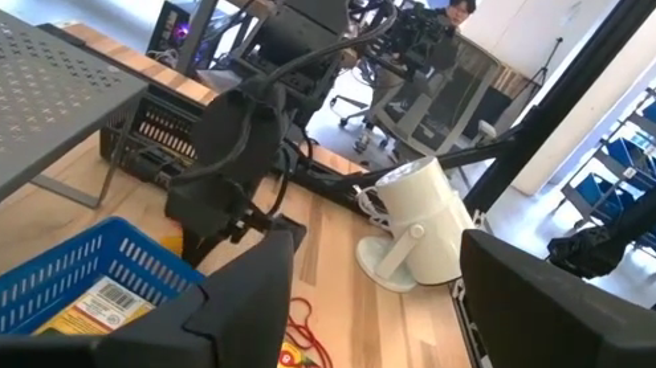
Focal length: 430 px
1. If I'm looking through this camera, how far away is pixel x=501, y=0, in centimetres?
373.6 centimetres
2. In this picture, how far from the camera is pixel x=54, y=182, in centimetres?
46.0 centimetres
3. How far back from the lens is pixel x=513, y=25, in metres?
3.817 metres
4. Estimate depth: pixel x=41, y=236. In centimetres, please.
40.3 centimetres
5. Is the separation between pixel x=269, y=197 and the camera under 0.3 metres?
No
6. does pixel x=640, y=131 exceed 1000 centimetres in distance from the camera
No
